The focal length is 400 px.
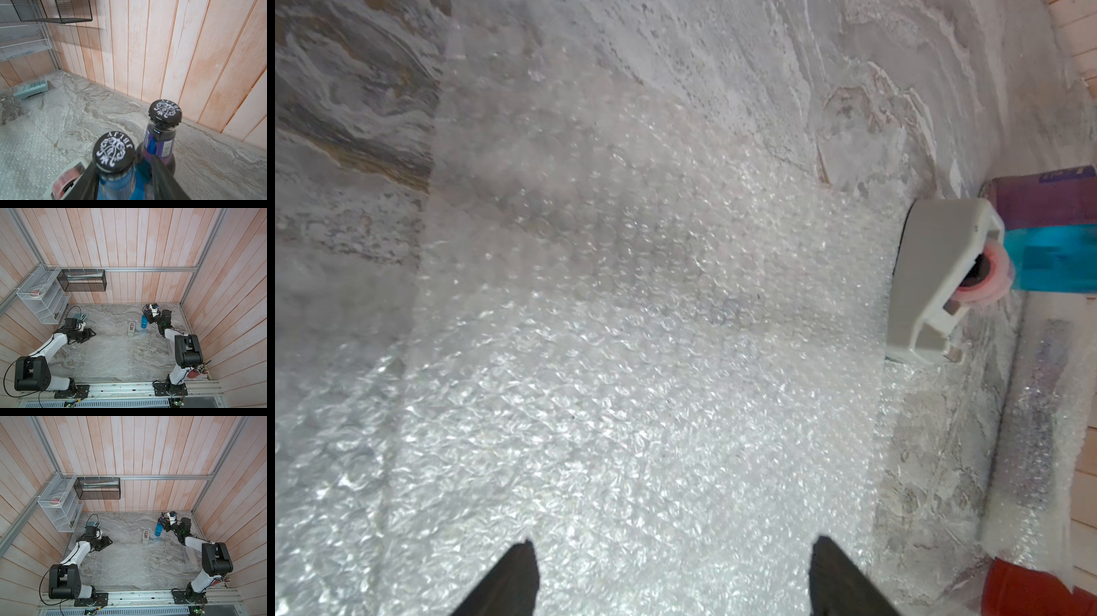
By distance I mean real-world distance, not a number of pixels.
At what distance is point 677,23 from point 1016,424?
546 mm

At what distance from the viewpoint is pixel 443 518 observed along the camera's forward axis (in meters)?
0.147

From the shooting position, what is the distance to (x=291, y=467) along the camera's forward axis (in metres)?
0.121

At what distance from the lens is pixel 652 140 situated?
0.613ft

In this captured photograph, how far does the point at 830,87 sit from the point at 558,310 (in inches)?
8.27

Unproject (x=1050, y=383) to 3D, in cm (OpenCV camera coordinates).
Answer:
(41.0, 8.1, 46.8)

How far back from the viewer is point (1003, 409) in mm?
499

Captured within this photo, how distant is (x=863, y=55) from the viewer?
274mm

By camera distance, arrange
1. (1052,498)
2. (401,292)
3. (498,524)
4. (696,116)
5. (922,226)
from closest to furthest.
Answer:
(401,292)
(498,524)
(696,116)
(922,226)
(1052,498)

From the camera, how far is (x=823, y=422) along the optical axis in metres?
0.284

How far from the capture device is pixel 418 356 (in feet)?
0.456

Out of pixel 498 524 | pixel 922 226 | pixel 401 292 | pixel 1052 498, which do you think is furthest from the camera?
pixel 1052 498

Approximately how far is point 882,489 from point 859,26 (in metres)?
0.325

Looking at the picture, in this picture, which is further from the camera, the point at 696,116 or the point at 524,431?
the point at 696,116

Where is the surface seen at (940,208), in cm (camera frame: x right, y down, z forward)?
(18.7, -6.8, 30.9)

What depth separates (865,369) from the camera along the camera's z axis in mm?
306

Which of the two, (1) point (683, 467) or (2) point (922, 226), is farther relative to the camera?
(2) point (922, 226)

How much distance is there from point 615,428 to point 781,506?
0.464ft

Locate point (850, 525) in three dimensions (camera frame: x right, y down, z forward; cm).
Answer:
(13.0, 16.2, 31.8)

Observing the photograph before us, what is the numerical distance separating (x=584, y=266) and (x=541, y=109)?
5.9cm

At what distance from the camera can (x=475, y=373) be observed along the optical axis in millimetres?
150

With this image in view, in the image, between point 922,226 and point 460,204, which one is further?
point 922,226

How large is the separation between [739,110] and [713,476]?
0.187 m
